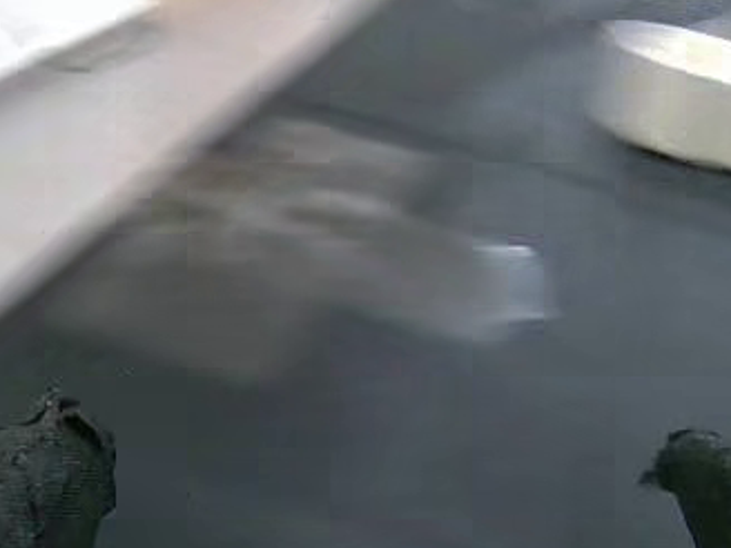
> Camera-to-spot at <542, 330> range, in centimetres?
26.3 centimetres
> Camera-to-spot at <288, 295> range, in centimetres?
25.6 centimetres
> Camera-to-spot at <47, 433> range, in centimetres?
8.8 centimetres
